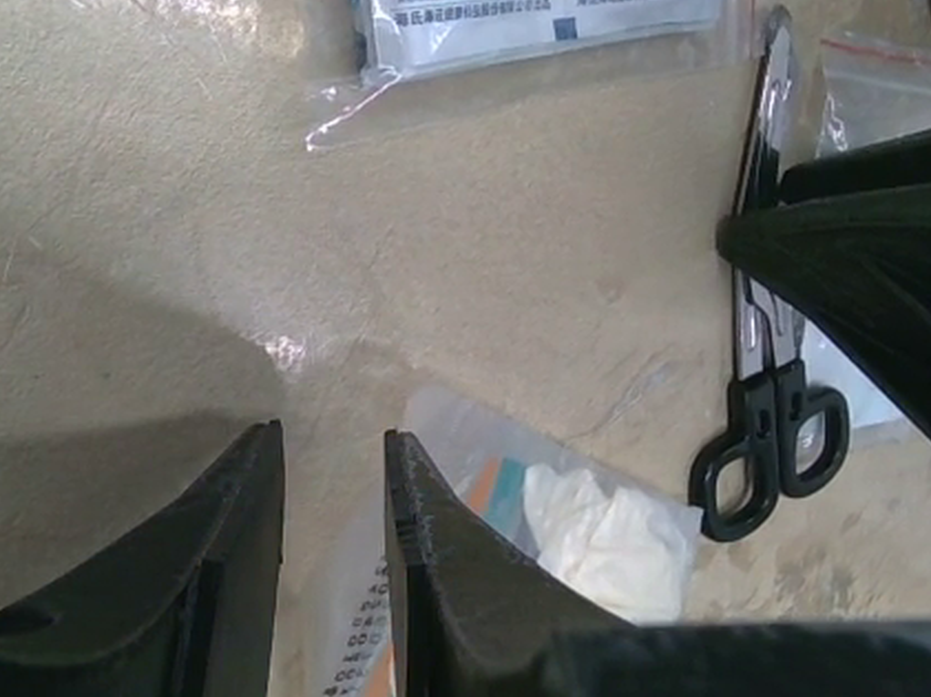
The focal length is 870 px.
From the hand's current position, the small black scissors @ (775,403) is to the right.
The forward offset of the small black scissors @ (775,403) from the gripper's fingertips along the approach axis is 6.0 cm.
